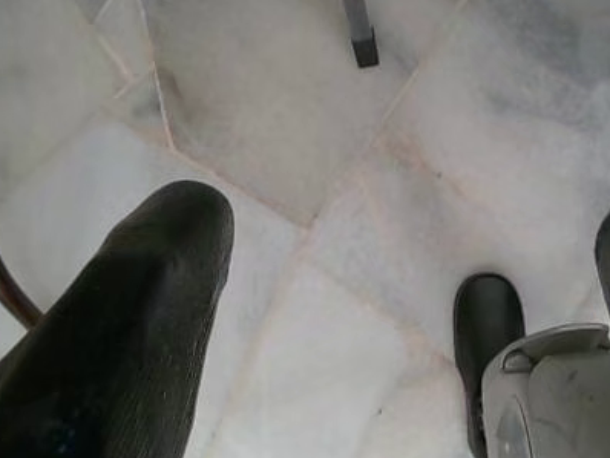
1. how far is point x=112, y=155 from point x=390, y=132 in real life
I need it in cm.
28.8
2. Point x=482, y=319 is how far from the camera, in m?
0.593
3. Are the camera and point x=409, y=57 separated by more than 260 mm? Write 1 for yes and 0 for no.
1
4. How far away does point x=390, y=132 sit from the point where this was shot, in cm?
61.1
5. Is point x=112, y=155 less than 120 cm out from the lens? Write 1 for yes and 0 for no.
1
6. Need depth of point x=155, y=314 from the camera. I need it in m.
0.075
